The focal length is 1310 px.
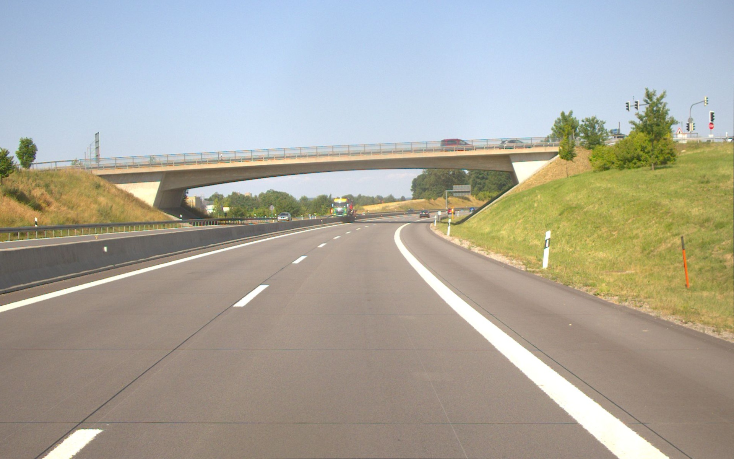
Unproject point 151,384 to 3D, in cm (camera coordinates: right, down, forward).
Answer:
(-183, 136, 1128)

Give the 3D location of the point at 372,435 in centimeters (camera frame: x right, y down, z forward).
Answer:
(6, 143, 895)

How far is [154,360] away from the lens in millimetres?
13153

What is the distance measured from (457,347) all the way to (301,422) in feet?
17.2

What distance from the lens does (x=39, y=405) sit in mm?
10091

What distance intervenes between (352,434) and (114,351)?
225 inches

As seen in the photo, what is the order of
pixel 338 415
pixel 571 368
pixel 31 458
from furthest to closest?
pixel 571 368, pixel 338 415, pixel 31 458

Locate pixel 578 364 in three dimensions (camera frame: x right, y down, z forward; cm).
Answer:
(212, 137, 1295)

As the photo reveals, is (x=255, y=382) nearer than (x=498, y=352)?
Yes

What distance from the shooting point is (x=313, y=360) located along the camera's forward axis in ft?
43.7

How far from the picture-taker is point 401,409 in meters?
9.96

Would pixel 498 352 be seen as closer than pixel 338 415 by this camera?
No

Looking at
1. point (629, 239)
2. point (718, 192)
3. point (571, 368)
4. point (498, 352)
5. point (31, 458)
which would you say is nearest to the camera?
point (31, 458)

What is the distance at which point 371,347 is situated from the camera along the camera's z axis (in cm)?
1444

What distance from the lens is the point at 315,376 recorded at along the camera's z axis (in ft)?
38.5

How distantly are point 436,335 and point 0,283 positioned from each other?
1033 cm

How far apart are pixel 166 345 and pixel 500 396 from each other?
16.6ft

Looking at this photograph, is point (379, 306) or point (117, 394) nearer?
point (117, 394)

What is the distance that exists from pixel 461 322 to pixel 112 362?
20.1 feet

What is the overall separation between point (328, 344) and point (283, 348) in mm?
559

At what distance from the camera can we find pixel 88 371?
1222 centimetres

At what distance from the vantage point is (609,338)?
50.9 ft

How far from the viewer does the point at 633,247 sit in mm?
46593
